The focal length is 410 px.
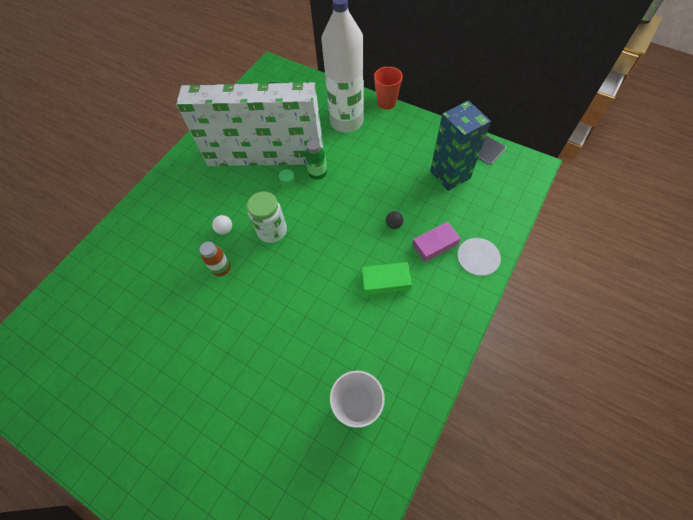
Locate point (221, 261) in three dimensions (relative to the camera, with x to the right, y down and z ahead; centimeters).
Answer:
(-25.8, 0.3, 85.1)

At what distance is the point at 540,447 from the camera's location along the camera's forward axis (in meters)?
1.50

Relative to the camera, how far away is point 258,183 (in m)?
1.00

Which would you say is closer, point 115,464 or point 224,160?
point 115,464

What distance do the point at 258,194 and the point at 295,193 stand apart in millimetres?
146

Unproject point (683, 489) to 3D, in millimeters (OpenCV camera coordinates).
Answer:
(1159, 787, 1421)

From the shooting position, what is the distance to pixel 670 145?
2102 mm

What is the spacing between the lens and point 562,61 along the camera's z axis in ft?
3.51

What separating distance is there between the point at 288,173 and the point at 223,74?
186.5cm

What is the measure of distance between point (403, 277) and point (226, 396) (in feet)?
1.35

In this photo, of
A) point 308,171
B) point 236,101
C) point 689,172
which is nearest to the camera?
point 236,101

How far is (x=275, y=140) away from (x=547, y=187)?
0.64 meters

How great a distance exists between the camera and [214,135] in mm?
939

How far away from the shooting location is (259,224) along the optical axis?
85.1cm

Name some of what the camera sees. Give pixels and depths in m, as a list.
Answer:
- jar (267, 217): 0.836 m
- box (458, 144): 0.839 m
- bottle (343, 68): 0.898 m

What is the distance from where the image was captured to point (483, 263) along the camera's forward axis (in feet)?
2.87

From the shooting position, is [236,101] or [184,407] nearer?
[184,407]

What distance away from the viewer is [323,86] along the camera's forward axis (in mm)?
1148
